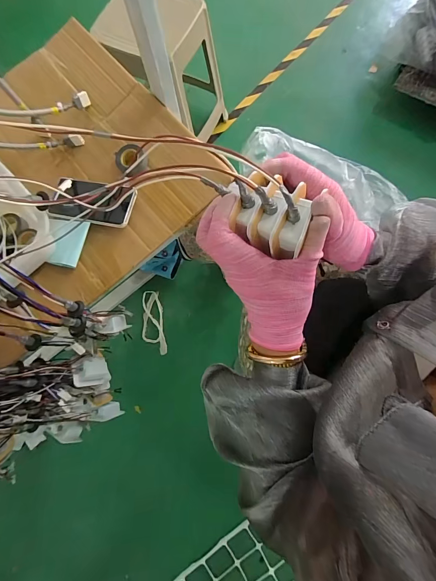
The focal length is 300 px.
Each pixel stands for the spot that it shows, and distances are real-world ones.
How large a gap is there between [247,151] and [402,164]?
2.600 ft

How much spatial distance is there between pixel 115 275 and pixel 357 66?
1.481 m

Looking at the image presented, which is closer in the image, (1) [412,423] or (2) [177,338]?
(1) [412,423]

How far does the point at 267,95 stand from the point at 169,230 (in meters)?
1.092

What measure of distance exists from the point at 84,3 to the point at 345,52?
5.032 ft

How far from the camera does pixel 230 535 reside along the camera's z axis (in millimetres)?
913

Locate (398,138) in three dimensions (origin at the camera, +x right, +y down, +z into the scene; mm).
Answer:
(765, -643, 1242)

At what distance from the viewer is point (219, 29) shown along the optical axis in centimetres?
151.8

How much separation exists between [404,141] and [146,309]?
1.269 meters

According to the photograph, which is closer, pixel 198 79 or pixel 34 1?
pixel 198 79

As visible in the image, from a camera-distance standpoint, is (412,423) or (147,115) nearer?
(412,423)

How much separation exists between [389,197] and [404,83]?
55.8 cm

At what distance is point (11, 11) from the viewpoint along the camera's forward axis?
59.07 inches

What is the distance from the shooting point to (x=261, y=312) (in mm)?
281

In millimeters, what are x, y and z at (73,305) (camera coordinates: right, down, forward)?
(-225, 23, 472)

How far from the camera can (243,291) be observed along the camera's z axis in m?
0.282

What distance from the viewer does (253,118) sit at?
127.5cm

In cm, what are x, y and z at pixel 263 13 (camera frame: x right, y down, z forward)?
(23.5, -143.2, 150.6)

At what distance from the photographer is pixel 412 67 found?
1155mm

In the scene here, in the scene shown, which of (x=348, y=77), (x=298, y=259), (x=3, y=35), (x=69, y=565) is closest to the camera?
(x=298, y=259)

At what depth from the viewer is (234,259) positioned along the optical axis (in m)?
0.255

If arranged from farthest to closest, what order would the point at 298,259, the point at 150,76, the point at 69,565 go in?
the point at 69,565 → the point at 150,76 → the point at 298,259

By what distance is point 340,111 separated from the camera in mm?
1263
